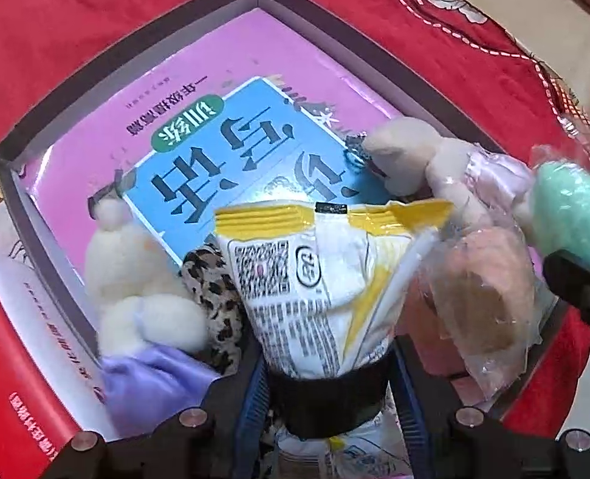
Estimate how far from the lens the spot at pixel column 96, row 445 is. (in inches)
2.6 inches
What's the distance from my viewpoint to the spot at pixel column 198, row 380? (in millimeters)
103 millimeters
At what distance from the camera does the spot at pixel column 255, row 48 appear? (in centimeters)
23.2 centimeters
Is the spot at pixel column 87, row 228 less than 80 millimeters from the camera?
no
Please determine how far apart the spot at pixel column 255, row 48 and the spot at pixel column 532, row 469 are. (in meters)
0.264 meters
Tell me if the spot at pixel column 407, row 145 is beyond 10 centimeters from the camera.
yes
